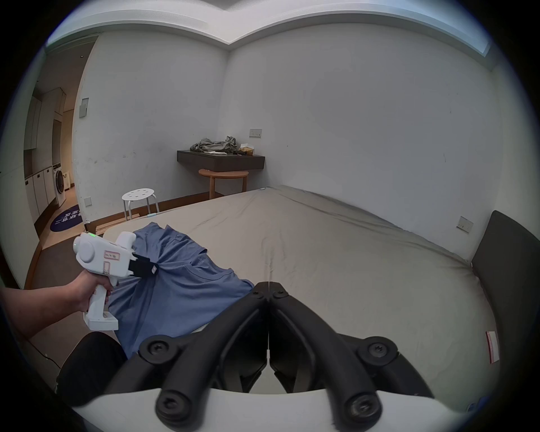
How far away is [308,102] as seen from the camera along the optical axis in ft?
3.87

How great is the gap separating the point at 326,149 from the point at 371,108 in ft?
1.75

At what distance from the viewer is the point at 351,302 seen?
397mm

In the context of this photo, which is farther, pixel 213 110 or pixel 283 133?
pixel 213 110

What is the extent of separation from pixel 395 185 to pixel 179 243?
139.2 centimetres

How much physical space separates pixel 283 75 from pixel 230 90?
82.0 centimetres

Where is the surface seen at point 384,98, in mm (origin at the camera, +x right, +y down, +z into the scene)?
(879, -905, 784)

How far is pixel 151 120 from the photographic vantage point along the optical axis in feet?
4.14

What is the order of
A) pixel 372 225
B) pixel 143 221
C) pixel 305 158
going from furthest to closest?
pixel 305 158 → pixel 372 225 → pixel 143 221

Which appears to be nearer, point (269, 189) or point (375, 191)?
point (375, 191)

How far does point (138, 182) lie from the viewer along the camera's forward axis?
1.43 metres

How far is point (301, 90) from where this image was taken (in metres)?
1.17

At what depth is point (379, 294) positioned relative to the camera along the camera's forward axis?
423mm

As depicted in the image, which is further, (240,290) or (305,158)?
(305,158)

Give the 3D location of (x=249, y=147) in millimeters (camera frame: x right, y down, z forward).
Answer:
(-213, -709, 1538)

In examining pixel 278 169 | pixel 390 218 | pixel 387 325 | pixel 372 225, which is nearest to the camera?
pixel 387 325

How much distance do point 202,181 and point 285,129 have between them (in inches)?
54.69

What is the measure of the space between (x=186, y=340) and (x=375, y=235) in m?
1.02

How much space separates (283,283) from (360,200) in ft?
3.44

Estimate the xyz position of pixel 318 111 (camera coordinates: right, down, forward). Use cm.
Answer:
(42.2, -91.5, 115.4)

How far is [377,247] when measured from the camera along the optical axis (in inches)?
27.51

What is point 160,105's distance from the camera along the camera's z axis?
4.127 ft

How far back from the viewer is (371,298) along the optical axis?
0.41 metres
